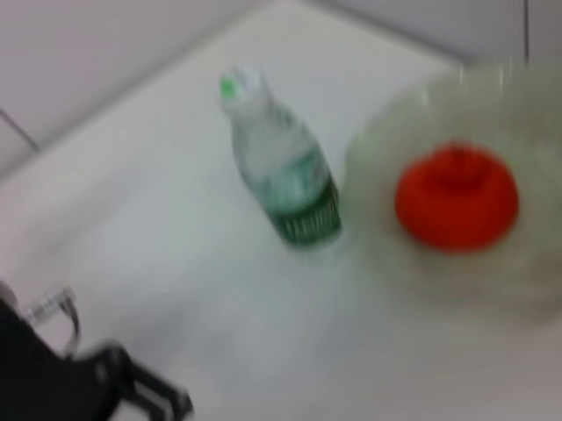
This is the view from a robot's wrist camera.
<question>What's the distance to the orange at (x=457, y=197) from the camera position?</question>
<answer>Roughly 36.4cm</answer>
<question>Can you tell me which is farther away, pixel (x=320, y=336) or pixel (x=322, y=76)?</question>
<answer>Pixel (x=322, y=76)</answer>
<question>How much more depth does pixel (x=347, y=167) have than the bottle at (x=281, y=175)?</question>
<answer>Roughly 6.2cm</answer>
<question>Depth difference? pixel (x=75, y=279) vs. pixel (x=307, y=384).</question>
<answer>Roughly 14.0cm</answer>
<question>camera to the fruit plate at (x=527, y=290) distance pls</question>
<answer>Roughly 35.3cm</answer>
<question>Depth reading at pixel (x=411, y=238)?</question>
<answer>Roughly 39.8cm</answer>
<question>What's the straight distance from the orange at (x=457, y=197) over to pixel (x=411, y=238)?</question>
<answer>Roughly 5.0cm</answer>
